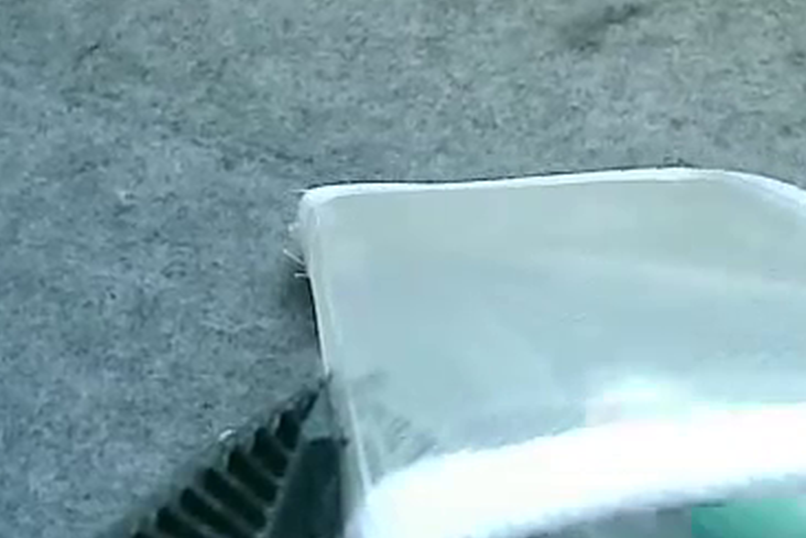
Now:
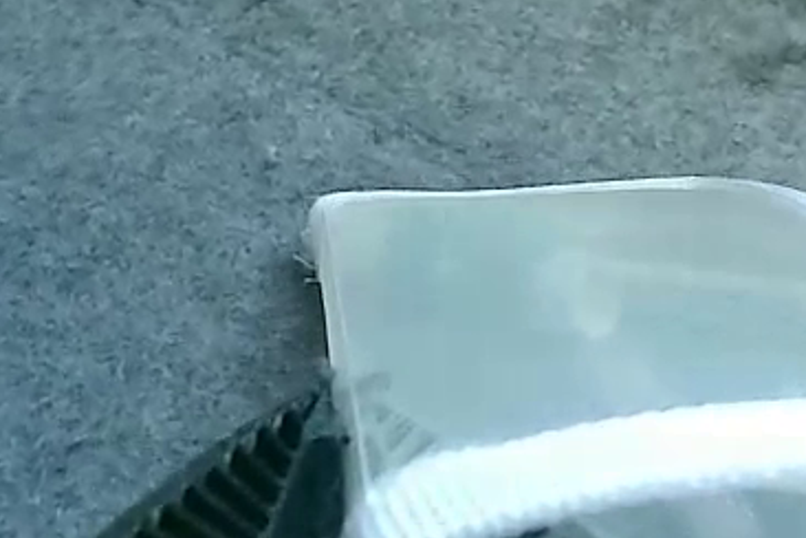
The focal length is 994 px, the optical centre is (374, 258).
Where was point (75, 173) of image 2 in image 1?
out of view
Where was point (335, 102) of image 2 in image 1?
[182, 135]
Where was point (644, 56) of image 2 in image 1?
[473, 40]
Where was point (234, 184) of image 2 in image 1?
[91, 234]
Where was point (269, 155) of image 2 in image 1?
[120, 199]
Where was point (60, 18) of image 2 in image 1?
out of view
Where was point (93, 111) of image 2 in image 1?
out of view
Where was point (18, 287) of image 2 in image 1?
out of view
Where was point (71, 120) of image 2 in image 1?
out of view
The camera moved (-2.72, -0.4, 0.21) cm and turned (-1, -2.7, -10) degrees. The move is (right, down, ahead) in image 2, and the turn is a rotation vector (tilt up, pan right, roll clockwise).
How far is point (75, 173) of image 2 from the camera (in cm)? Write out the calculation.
In image 1: out of view, so can't triangulate
Depth ≈ 32.4 cm
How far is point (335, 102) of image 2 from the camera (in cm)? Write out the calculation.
In image 1: (182, 135)
Lens distortion: small
Without the rotation = (182, 135) rotated by (1, 2.7, 10) degrees = (255, 91)
Shift in x = 255 − 335 = -80 px
Pixels from centre = 255 − 374 = -119 px
Depth = (focal length × move right − pixels from centre × move ahead) ÷ shift = (994 × (-2.72) − (-119) × 0.21) ÷ (-80) = (-2703.68 − (-24.99)) ÷ (-80) = -2678.69 ÷ (-80) = 33.5 cm
